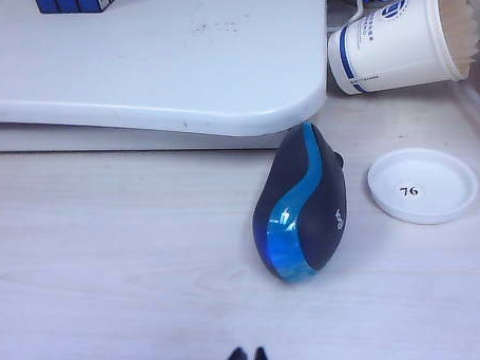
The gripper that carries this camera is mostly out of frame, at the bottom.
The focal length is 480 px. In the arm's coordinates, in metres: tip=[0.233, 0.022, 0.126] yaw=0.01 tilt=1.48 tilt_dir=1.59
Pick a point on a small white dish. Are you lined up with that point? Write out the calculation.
Small white dish: pixel (422, 186)
Going straight down, the gripper lands: below the picture
Error right in the picture ≈ 0.079 m
Error up in the picture ≈ 0.193 m
Picture right, in the arm's axes = (cos(yaw), sin(yaw)) = (cos(0.01), sin(0.01)) = (1.000, 0.010)
Picture up, in the arm's axes = (-sin(yaw), cos(yaw)) = (-0.010, 1.000)
Move = error right × picture right + error up × picture up = 0.079 × (1.000, 0.010) + 0.193 × (-0.010, 1.000) = (0.077, 0.194) m
Goal = tip + move = (0.233, 0.022) + (0.077, 0.194) = (0.310, 0.216) m
Length of the move = √(0.077² + 0.194²) = 0.209 m
Lined up (within 0.02 m)? 0.209 ≥ 0.02, so no
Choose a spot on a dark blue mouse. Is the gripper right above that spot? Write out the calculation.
Dark blue mouse: pixel (302, 203)
Going straight down, the gripper lands: below the picture
Error right in the picture ≈ 0.003 m
Error up in the picture ≈ 0.130 m
Picture right, in the arm's axes = (cos(yaw), sin(yaw)) = (cos(0.01), sin(0.01)) = (1.000, 0.010)
Picture up, in the arm's axes = (-sin(yaw), cos(yaw)) = (-0.010, 1.000)
Move = error right × picture right + error up × picture up = 0.003 × (1.000, 0.010) + 0.130 × (-0.010, 1.000) = (0.002, 0.130) m
Goal = tip + move = (0.233, 0.022) + (0.002, 0.130) = (0.235, 0.152) m
Length of the move = √(0.002² + 0.130²) = 0.130 m
Lined up (within 0.02 m)? 0.130 ≥ 0.02, so no
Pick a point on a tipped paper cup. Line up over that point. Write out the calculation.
Tipped paper cup: pixel (403, 36)
Going straight down, the gripper lands: below the picture
Error right in the picture ≈ 0.076 m
Error up in the picture ≈ 0.279 m
Picture right, in the arm's axes = (cos(yaw), sin(yaw)) = (cos(0.01), sin(0.01)) = (1.000, 0.010)
Picture up, in the arm's axes = (-sin(yaw), cos(yaw)) = (-0.010, 1.000)
Move = error right × picture right + error up × picture up = 0.076 × (1.000, 0.010) + 0.279 × (-0.010, 1.000) = (0.073, 0.280) m
Goal = tip + move = (0.233, 0.022) + (0.073, 0.280) = (0.306, 0.302) m
Length of the move = √(0.073² + 0.280²) = 0.289 m
Lined up before moving (within 0.02 m)? 0.289 ≥ 0.02, so no
